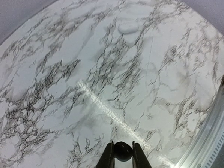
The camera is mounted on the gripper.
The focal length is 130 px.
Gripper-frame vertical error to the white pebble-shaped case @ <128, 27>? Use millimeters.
up: 90 mm

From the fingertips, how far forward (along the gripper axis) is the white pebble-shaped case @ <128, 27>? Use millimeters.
roughly 364 mm

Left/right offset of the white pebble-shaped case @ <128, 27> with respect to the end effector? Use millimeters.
right: 19 mm

